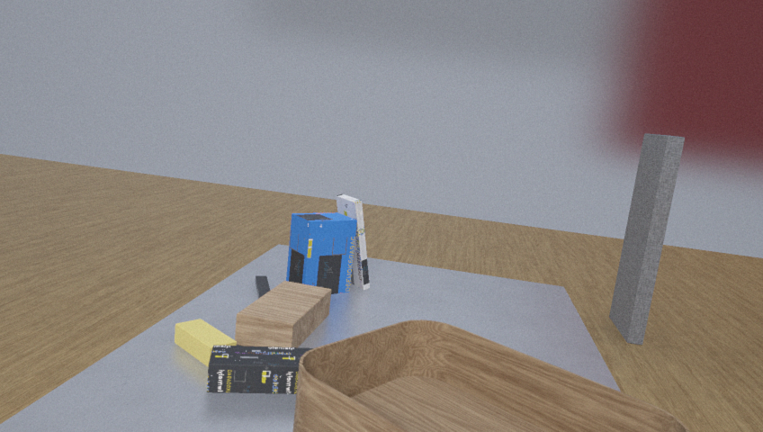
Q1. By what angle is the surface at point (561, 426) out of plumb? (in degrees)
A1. 0

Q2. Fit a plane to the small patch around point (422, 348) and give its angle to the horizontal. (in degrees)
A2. 90

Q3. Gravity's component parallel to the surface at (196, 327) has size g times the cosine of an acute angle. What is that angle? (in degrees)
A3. 90

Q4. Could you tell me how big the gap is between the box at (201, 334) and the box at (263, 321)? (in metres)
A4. 0.02

